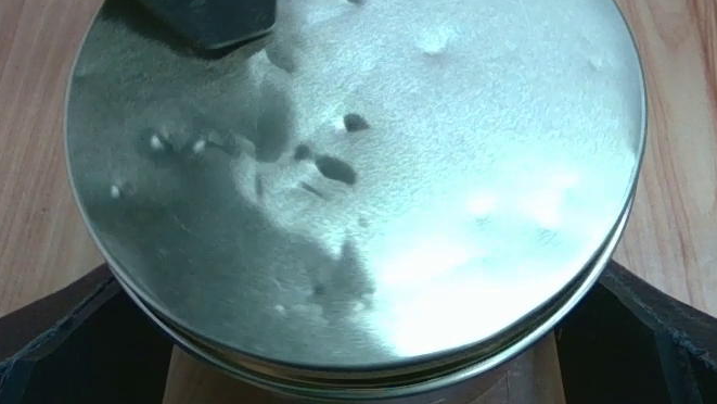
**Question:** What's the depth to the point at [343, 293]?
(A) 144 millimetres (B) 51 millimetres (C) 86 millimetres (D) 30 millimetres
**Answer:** (C)

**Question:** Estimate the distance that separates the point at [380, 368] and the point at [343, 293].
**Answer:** 10 millimetres

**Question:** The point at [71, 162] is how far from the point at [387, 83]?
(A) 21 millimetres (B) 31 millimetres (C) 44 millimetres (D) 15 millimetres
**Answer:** (C)

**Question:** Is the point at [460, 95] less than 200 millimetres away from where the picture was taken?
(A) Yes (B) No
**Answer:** (A)

